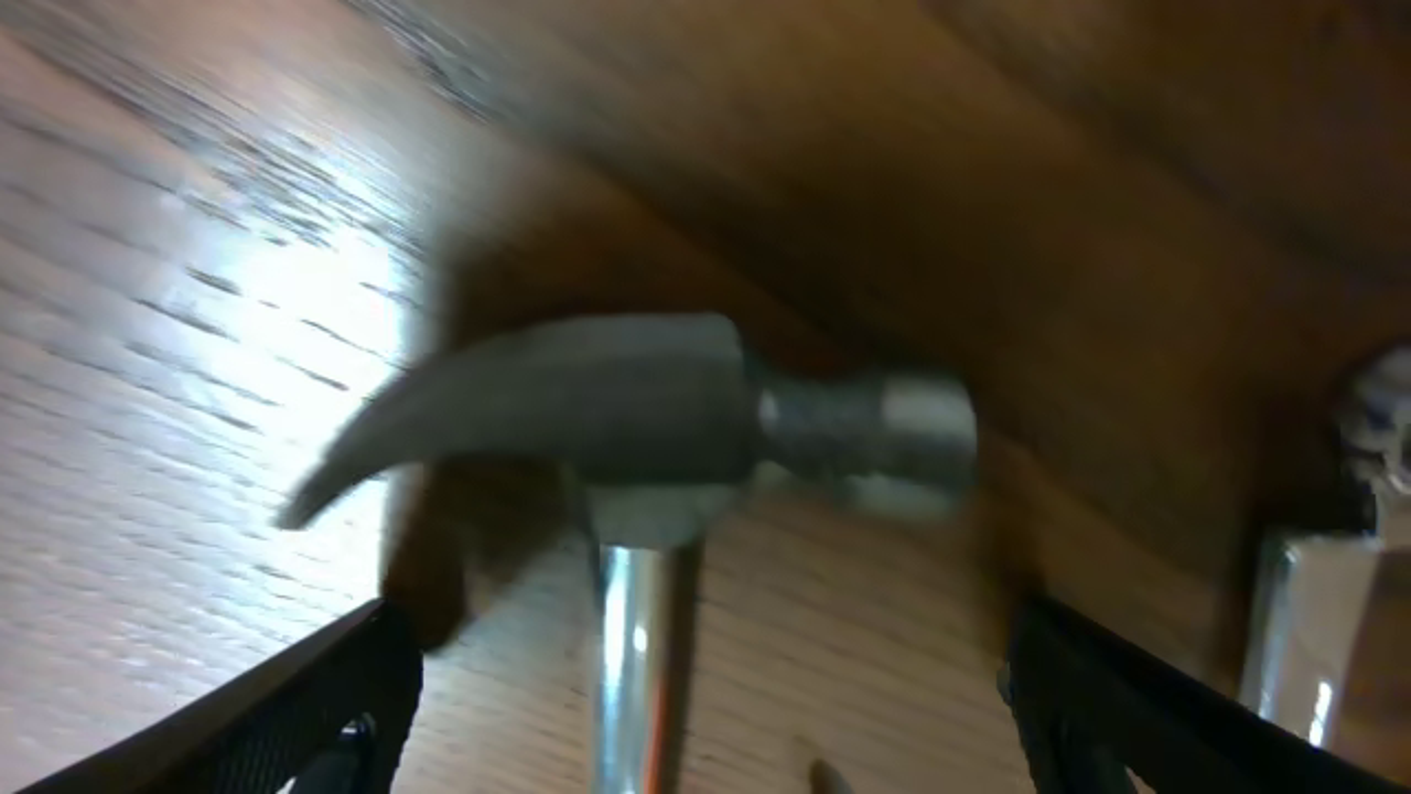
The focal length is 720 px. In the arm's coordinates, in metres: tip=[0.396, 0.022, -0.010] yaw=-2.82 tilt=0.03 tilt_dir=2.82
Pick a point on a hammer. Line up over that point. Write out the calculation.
Hammer: at (633, 395)
Where the gripper would land: (697, 637)
Gap right in the picture ≈ -0.006 m
Gap up in the picture ≈ 0.043 m
Picture right, in the arm's axes = (cos(yaw), sin(yaw)) = (cos(-2.82), sin(-2.82)) = (-0.949, -0.316)
Picture up, in the arm's axes = (-sin(yaw), cos(yaw)) = (0.316, -0.949)
Move = gap right × picture right + gap up × picture up = -0.006 × (-0.949, -0.316) + 0.043 × (0.316, -0.949) = (0.019, -0.039) m
Goal = tip + move = (0.396, 0.022) + (0.019, -0.039) = (0.415, -0.017) m
Length of the move = √(0.019² + (-0.039)²) = 0.043 m
Lined up before the move (within 0.02 m)? 0.043 ≥ 0.02, so no
